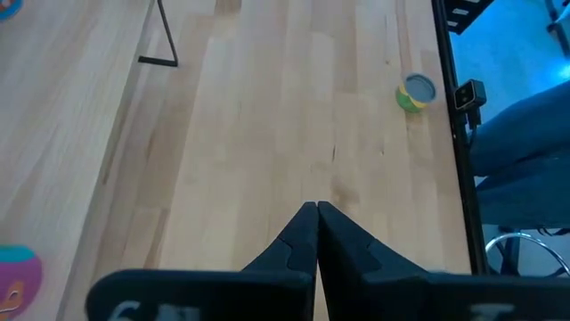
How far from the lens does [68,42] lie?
1.013 feet

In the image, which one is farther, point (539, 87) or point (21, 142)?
point (539, 87)

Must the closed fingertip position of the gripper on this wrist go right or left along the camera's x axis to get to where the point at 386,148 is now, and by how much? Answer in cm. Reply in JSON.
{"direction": "right", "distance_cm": 16.3}

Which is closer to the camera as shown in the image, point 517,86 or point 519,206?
point 519,206

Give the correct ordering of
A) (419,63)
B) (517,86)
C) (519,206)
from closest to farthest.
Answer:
(419,63) → (519,206) → (517,86)

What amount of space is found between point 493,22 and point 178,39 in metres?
2.292

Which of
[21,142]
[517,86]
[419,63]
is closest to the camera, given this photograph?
[21,142]

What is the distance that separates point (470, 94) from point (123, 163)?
59.7 cm

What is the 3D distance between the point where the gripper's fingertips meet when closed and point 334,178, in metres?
0.365

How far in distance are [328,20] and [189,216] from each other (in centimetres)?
46.2

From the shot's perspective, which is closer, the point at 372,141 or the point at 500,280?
the point at 500,280

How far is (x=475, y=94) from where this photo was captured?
513 millimetres

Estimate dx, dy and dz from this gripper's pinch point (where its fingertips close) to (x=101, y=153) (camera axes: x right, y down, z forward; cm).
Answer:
(-18.9, -2.9, 16.6)

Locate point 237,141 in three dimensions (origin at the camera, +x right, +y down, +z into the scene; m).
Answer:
(-0.080, -0.036, 0.462)

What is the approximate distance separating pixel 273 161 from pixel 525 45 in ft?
7.713

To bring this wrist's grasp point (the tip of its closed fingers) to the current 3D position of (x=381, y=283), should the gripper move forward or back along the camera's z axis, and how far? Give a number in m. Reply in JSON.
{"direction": "back", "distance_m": 0.060}

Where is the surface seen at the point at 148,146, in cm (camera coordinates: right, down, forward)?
(-21.0, -2.6, 43.3)

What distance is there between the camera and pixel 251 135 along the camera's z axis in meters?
0.469

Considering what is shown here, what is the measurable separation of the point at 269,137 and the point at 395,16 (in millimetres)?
415

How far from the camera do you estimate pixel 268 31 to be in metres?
0.548

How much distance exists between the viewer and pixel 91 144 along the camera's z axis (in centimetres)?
27.7

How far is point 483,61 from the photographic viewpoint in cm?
180.5

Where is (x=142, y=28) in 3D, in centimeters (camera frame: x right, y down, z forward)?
(-16.8, -15.5, 33.0)

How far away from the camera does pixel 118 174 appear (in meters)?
0.412

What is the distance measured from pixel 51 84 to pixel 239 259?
298 mm

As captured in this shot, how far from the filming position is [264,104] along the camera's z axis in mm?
493

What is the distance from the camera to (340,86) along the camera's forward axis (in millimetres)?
534
